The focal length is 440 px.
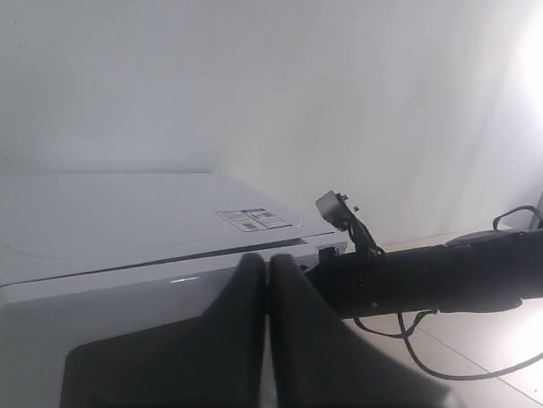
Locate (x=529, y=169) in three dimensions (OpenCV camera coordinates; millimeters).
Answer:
(1043, -139, 1802)

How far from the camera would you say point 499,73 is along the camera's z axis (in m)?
1.36

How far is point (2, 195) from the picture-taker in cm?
52.1

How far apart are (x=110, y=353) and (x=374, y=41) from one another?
0.83 meters

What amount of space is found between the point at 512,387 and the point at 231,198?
0.62 metres

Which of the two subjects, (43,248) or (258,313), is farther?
(43,248)

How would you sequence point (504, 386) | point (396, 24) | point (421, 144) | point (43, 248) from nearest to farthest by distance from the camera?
point (43, 248), point (504, 386), point (396, 24), point (421, 144)

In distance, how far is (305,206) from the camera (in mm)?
1037

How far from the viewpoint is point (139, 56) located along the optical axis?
0.66 meters

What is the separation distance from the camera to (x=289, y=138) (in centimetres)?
92.1

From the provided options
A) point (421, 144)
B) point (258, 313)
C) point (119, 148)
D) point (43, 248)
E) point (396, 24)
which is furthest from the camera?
point (421, 144)

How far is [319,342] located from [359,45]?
0.96 m

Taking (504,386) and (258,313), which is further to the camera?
(504,386)

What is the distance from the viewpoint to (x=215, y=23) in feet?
2.36

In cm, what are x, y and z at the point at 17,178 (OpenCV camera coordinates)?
(-33.5, -3.3, 58.6)

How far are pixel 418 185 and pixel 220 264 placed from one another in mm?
992

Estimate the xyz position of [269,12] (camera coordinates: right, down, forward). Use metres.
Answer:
(-0.004, -0.340, 0.773)

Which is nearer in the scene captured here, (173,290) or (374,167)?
(173,290)

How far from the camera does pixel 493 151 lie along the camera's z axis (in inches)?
60.27

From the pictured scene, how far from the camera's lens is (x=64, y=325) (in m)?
0.37

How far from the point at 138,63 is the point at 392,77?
63.4cm

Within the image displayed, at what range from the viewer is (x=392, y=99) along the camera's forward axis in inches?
42.76

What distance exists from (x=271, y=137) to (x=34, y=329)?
0.61 metres
